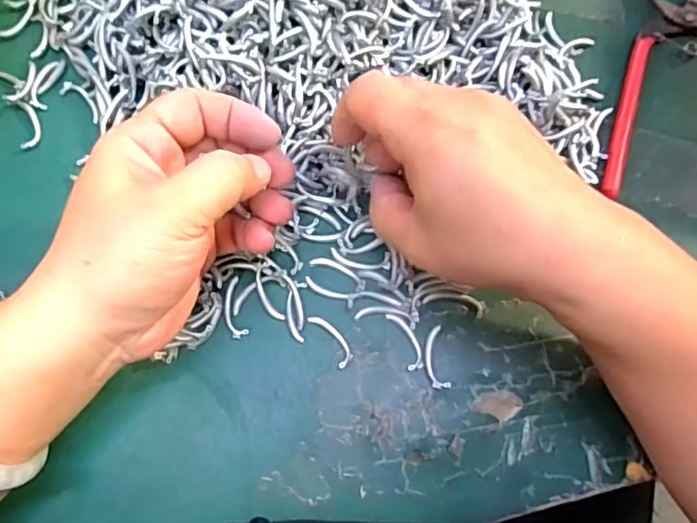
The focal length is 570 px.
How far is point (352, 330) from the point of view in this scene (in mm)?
275

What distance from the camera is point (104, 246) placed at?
187mm

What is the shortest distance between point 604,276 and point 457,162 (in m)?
0.067

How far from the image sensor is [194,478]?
245 millimetres

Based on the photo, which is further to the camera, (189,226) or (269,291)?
(269,291)

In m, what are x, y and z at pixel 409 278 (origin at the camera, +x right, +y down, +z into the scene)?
(0.029, 0.009, 0.283)

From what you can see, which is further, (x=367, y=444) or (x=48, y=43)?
(x=48, y=43)

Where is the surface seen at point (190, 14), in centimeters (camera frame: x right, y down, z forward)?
(-7.9, -12.1, 28.2)

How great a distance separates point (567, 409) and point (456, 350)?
0.057 meters

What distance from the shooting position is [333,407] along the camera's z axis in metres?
0.262

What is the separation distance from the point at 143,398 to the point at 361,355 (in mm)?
105

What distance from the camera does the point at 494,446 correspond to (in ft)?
0.867

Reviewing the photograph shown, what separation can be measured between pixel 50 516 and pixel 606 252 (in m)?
0.250

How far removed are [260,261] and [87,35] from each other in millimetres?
165

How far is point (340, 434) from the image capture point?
258 millimetres

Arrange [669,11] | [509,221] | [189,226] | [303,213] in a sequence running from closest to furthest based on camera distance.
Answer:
[189,226], [509,221], [303,213], [669,11]

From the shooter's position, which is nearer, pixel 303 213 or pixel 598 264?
pixel 598 264

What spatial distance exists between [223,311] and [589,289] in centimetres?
15.8

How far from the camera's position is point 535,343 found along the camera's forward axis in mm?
283

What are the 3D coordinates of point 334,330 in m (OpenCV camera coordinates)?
(-0.008, 0.035, 0.273)

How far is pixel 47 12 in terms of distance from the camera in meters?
0.314

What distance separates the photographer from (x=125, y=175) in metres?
0.202

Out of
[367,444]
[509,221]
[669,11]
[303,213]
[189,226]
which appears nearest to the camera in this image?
[189,226]
